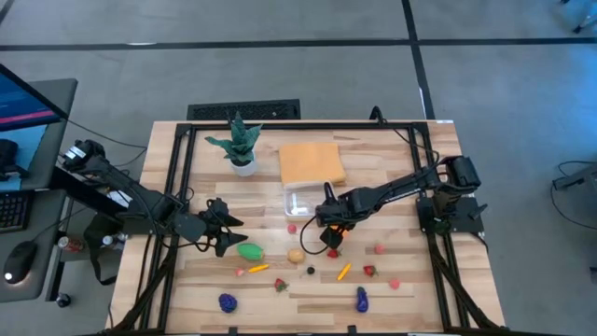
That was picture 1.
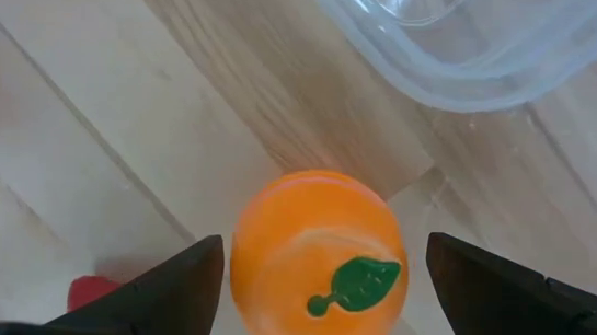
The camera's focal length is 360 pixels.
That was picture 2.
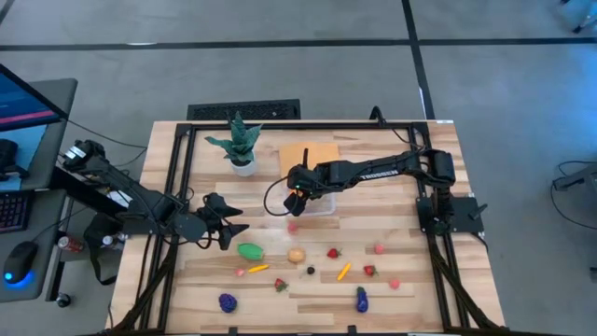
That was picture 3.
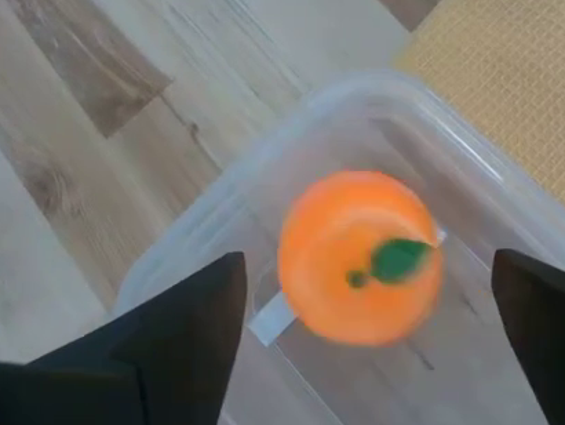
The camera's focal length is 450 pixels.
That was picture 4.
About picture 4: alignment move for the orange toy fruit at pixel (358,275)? left: 0.2 cm and down: 1.3 cm
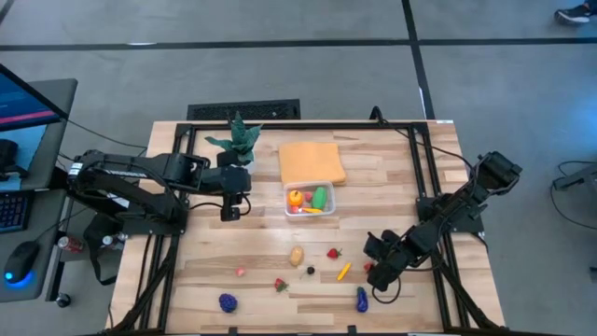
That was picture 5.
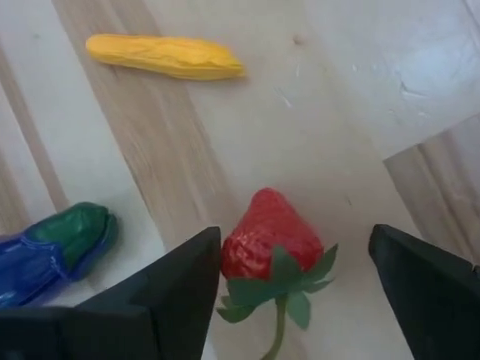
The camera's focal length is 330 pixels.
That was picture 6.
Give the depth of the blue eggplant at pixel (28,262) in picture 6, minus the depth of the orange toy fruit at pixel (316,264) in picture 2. 3.4 cm
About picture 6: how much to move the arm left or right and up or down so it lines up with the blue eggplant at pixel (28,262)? left: 10.1 cm and down: 1.5 cm
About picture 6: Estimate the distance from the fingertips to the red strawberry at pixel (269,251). 2.4 cm
